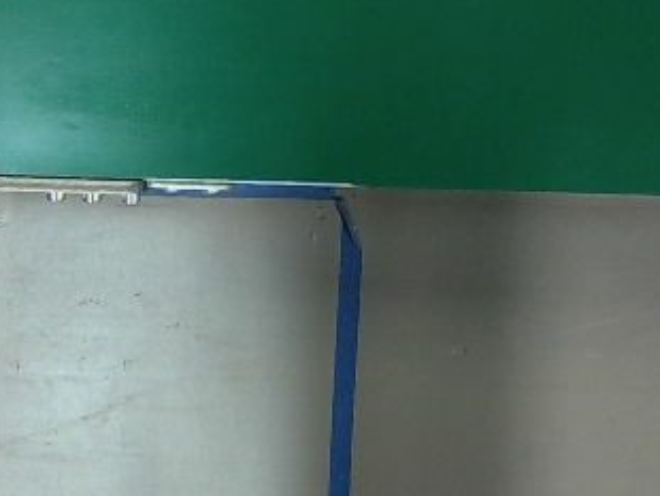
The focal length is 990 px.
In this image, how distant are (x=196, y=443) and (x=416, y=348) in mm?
112

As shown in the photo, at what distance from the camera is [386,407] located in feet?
1.518

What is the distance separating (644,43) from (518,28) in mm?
47

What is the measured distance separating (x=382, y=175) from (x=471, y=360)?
128 millimetres

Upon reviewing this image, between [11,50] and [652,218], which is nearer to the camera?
[11,50]

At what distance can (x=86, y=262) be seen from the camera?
44.1 cm

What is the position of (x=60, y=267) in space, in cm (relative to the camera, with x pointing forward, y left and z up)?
(44.1, 12.2, -0.9)

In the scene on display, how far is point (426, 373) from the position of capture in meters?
0.461

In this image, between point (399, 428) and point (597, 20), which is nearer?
point (597, 20)

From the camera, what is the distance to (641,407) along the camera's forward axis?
47.1cm

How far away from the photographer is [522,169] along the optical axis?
37.5 centimetres

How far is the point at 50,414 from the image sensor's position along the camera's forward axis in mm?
453

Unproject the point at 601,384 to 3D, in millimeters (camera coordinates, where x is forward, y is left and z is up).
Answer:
(467, -125, -63)

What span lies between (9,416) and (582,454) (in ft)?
0.882

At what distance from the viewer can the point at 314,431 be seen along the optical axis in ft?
1.517

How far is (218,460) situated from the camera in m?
0.462

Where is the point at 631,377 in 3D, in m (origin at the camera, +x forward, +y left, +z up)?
(0.468, -0.139, -0.060)

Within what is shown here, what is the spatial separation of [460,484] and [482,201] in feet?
0.443

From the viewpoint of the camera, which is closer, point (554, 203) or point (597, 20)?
point (597, 20)

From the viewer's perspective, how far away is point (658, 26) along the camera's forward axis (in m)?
0.372

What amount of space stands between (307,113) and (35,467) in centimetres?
22.0
